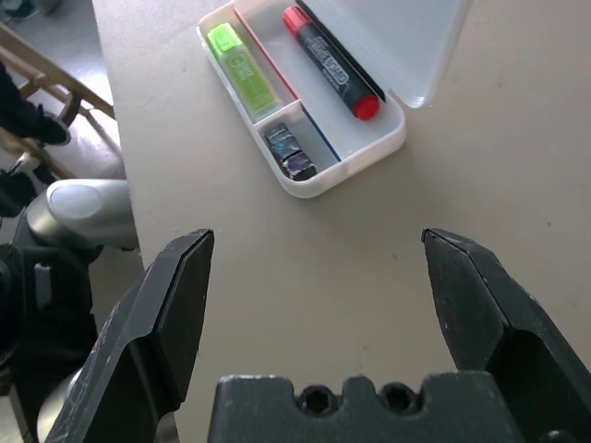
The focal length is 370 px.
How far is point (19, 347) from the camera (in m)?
0.34
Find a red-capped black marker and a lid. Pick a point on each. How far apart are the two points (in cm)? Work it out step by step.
Red-capped black marker: pixel (342, 76), depth: about 24.4 cm
Lid: pixel (403, 41), depth: about 20.8 cm
Offset across the image: about 3.1 cm
Depth offset = 24.4 - 20.8 = 3.6 cm
Straight-line distance = sqrt(offset across the image^2 + depth offset^2) = sqrt(3.1^2 + 3.6^2) = 4.8 cm
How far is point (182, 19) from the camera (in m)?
0.35
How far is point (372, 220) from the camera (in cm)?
21.6
